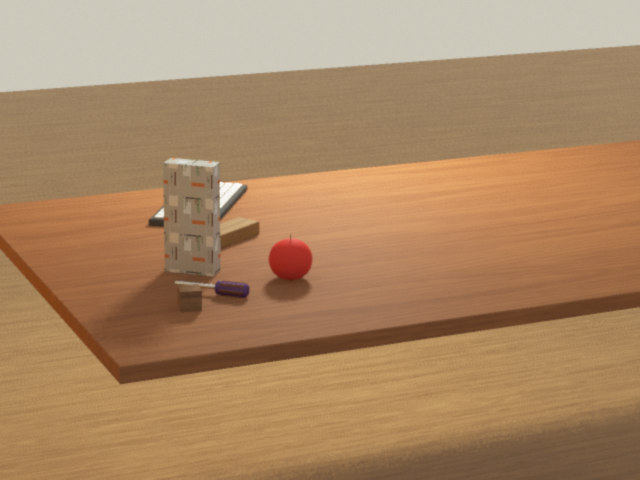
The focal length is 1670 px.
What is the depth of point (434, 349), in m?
4.452
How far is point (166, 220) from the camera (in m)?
2.981
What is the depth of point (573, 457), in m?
3.798
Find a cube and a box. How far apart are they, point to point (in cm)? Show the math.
Cube: pixel (189, 298), depth ≈ 279.7 cm
Box: pixel (191, 216), depth ≈ 296.5 cm
Gap across the image ≈ 14.0 cm
Depth gap = 296.5 - 279.7 = 16.8 cm
Straight-line distance = sqrt(gap across the image^2 + depth gap^2) = sqrt(14.0^2 + 16.8^2) = 21.9 cm
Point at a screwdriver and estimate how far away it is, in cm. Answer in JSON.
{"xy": [224, 288], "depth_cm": 287.2}
